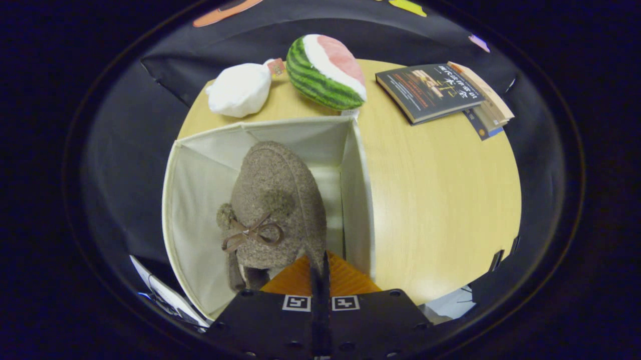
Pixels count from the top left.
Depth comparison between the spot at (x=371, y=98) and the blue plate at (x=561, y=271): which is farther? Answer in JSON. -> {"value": null}
How far is the spot at (x=363, y=79) from where the picture was taken, in cm? Answer in JSON. -> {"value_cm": 23.6}
Find a watermelon plush. Give the pixel, then the depth in cm. Answer in JSON. -> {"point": [325, 70], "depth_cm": 20.3}
distance from camera to the spot at (x=366, y=67), in cm? Answer in JSON. -> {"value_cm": 35.4}
